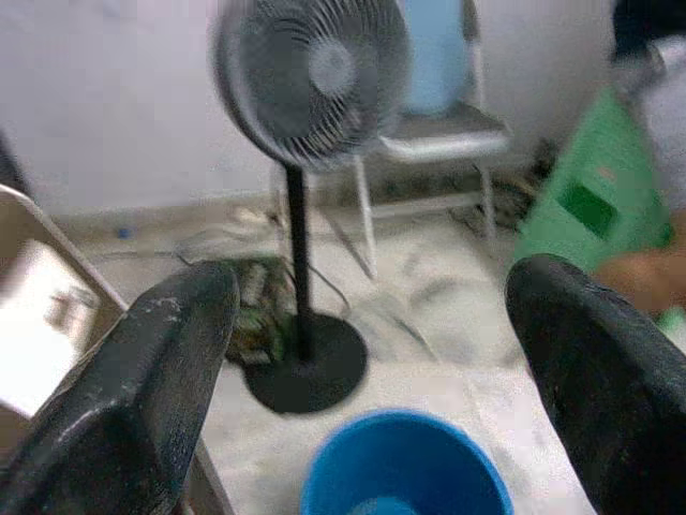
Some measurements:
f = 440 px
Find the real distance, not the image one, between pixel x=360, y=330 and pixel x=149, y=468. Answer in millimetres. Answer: Estimated: 1020 mm.
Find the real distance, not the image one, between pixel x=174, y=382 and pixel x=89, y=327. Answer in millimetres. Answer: Estimated: 240 mm.
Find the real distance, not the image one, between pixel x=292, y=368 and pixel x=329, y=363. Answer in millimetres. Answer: Estimated: 84 mm.
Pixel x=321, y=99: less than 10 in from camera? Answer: No.
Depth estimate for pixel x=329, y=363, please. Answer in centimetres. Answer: Close to 97.8 cm.
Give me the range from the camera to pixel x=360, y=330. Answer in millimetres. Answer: The depth is 1070 mm.
